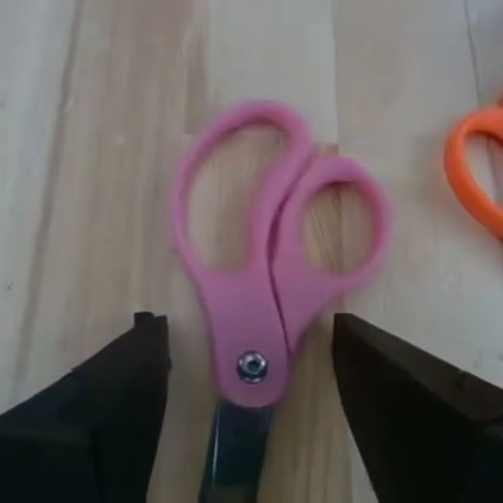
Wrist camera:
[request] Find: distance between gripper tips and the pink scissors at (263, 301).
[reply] It's 0.008 meters.
